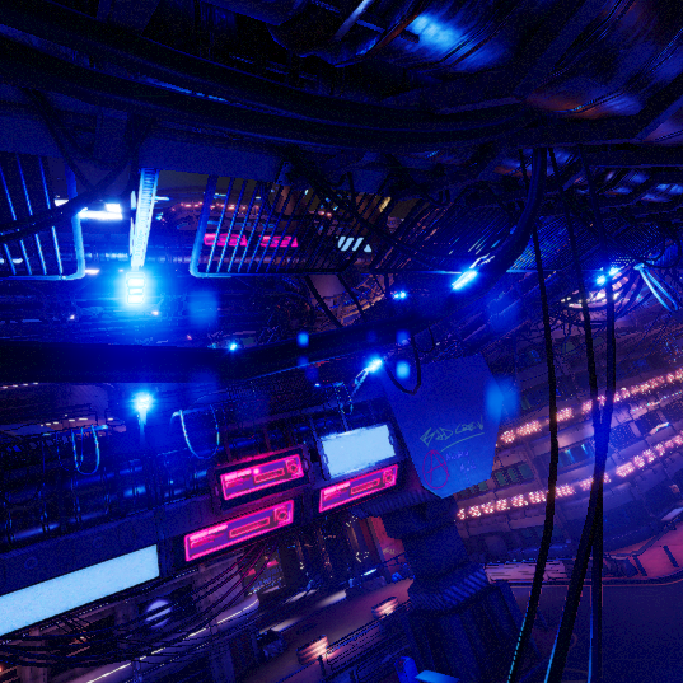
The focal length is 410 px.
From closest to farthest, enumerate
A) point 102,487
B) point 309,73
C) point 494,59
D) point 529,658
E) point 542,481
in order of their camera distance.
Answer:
point 494,59, point 309,73, point 102,487, point 529,658, point 542,481

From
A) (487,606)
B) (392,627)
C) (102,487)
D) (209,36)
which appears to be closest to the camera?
(209,36)

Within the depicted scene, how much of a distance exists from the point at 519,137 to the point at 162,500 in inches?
559

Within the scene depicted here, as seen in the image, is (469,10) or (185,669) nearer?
(469,10)

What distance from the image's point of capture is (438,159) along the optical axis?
4286 mm

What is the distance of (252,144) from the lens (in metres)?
4.43

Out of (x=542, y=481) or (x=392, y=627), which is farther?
(x=542, y=481)

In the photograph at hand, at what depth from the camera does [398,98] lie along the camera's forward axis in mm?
3152

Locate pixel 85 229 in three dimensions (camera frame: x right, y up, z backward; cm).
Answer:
(-2977, 1295, -4817)

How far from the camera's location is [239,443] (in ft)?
49.8

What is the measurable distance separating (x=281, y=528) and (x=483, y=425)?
11.1 m

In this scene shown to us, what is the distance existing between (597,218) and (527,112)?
46.8 inches

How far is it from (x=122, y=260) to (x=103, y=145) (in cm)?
5339

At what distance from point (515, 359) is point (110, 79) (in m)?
24.9

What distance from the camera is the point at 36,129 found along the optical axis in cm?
354

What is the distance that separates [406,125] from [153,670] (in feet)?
113

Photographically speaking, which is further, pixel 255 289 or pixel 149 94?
pixel 255 289

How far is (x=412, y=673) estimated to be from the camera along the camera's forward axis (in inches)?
719

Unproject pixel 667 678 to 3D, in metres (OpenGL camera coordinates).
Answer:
(10.87, -11.27, -13.15)

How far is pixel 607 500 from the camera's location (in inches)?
1068

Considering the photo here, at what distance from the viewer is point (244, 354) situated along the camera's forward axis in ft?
5.06

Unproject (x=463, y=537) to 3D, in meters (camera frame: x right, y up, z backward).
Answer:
(11.23, -18.05, -36.75)

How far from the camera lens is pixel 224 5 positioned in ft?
6.62
